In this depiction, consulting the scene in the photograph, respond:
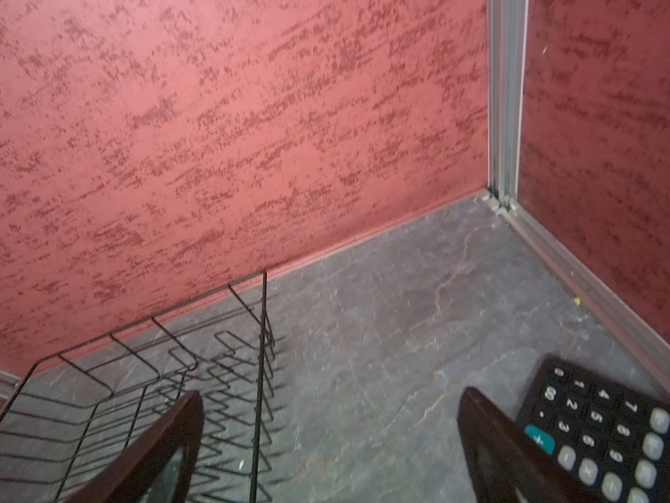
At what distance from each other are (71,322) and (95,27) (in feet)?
1.867

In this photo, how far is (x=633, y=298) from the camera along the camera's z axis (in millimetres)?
347

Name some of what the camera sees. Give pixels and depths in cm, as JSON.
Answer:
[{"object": "black calculator", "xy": [626, 444], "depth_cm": 24.0}]

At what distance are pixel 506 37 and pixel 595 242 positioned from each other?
10.56 inches

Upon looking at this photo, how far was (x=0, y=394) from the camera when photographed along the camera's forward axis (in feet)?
2.203

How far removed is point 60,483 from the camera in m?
0.439

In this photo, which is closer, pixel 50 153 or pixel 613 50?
pixel 613 50

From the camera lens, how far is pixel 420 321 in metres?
0.394

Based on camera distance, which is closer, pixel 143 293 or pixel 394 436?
pixel 394 436

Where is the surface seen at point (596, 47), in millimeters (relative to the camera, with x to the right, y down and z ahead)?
(253, -185, 276)

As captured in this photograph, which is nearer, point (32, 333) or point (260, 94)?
point (260, 94)

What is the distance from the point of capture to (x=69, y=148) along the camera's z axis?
37.2 cm

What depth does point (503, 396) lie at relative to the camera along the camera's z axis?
308mm

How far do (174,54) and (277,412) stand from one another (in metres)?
0.443

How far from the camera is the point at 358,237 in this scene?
1.784 feet

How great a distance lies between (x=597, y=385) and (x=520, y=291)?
0.395 feet

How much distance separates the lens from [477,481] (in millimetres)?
84

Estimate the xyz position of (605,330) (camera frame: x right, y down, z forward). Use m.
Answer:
(0.289, 0.079, 0.313)
